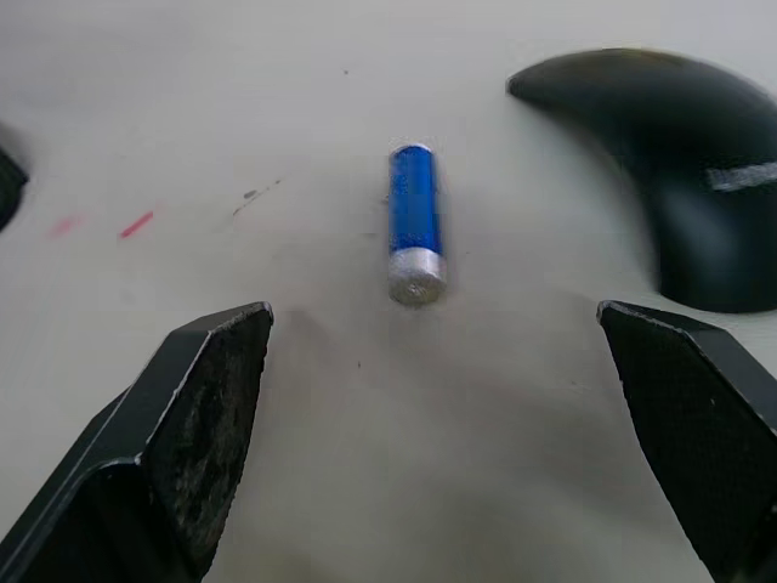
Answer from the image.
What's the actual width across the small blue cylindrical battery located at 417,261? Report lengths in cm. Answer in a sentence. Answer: The breadth of the small blue cylindrical battery located at 417,261 is about 1.2 centimeters.
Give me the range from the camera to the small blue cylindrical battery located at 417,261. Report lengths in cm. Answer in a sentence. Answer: The distance from the camera to the small blue cylindrical battery located at 417,261 is 11.3 centimeters.
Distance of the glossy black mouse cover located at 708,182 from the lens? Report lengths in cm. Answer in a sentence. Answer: Measured from the camera, the glossy black mouse cover located at 708,182 is 11.4 centimeters away.
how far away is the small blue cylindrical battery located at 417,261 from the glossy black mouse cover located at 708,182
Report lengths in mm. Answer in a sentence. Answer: Measured point to point, the glossy black mouse cover located at 708,182 and the small blue cylindrical battery located at 417,261 are 73 millimeters apart.
